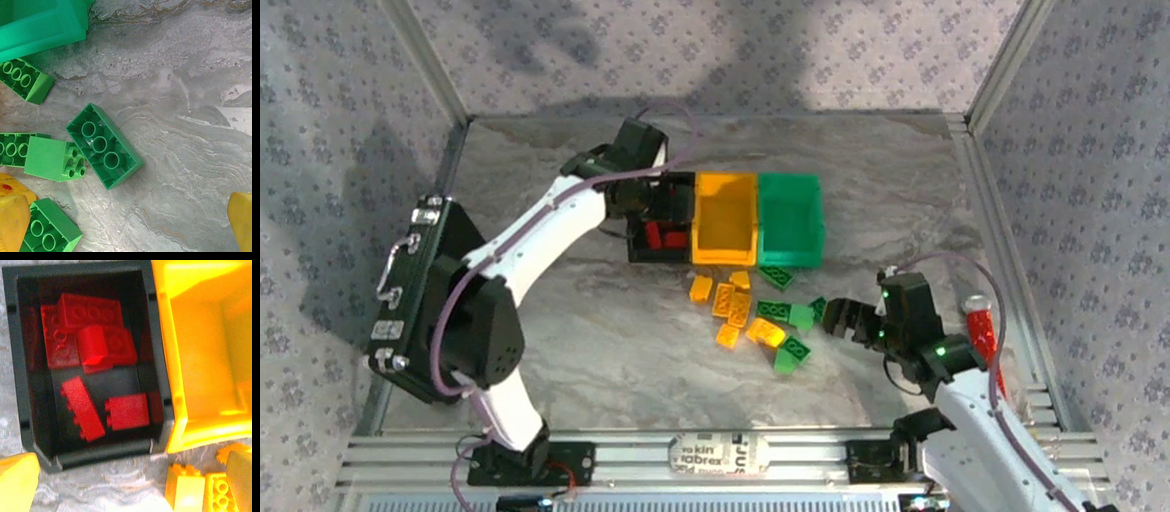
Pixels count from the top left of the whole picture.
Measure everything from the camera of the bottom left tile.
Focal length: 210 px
The black plastic bin at x=15, y=365 lies to the gripper's left.
To line up on the black plastic bin at x=15, y=365, the camera view shows the gripper should go up.
The approach-axis offset between the TCP and the black plastic bin at x=15, y=365 is 7.8 centimeters.
